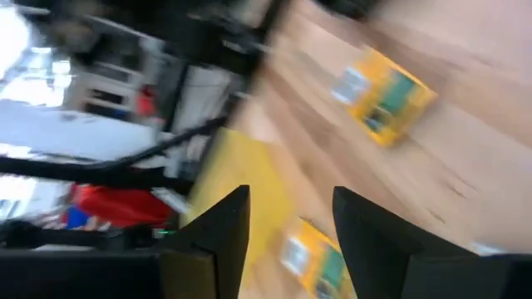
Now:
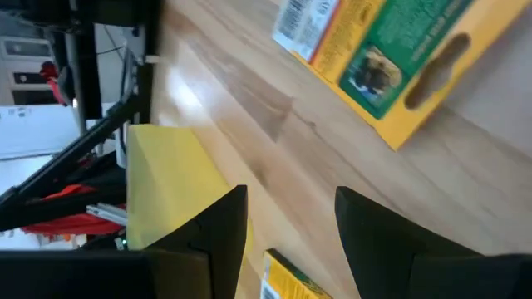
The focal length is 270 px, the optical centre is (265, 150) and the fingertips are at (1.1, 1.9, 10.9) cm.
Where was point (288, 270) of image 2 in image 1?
[320, 233]
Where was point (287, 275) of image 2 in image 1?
[318, 237]
